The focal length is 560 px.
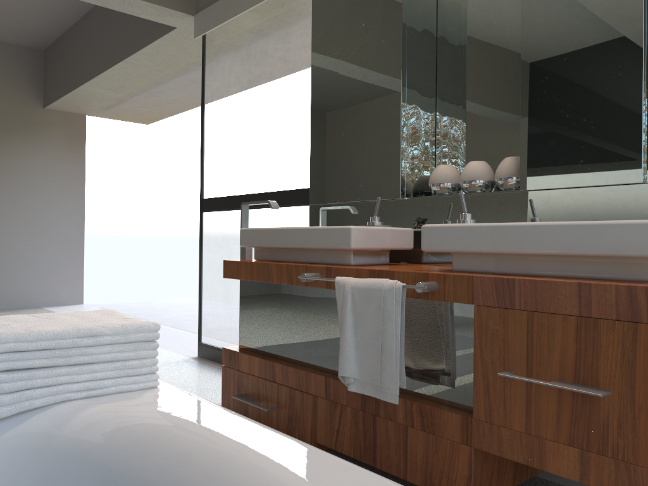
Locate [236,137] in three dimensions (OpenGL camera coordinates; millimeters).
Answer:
(-952, 1091, -6096)

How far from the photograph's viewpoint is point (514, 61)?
224 cm

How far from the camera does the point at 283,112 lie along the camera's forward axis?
564 cm

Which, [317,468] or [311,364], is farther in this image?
[311,364]

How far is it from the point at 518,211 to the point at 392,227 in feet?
1.54

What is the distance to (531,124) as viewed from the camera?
1928mm

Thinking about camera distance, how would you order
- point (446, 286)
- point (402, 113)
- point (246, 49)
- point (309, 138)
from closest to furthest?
point (446, 286)
point (402, 113)
point (309, 138)
point (246, 49)

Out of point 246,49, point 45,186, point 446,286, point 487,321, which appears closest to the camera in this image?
point 487,321

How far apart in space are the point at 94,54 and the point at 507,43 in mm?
4288

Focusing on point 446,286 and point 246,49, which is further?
point 246,49

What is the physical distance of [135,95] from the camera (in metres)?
5.89

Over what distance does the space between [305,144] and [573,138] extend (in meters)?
3.74

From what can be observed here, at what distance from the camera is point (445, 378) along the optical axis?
1.70 metres

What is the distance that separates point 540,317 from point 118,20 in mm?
4638

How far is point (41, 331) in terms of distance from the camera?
0.98 m

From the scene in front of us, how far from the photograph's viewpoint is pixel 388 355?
168 centimetres

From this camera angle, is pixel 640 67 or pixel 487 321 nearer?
pixel 487 321

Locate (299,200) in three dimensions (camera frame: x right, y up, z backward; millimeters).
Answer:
(-132, 197, -3038)

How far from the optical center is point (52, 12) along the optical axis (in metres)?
5.48

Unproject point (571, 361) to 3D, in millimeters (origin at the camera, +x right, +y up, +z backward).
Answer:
(601, -300, -1362)

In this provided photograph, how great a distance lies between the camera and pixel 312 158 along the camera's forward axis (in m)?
2.83

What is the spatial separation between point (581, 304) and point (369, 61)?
5.13 feet

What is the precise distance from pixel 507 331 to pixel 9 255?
6.30m
